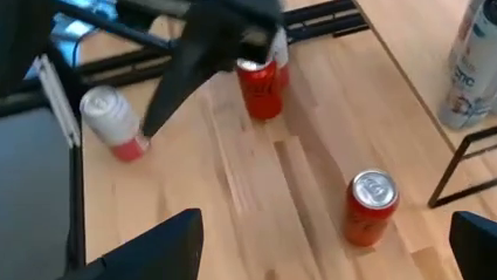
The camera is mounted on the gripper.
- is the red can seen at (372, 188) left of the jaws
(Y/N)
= N.
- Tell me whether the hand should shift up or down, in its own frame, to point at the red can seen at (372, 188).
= down
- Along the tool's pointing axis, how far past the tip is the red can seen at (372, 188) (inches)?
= 12.5
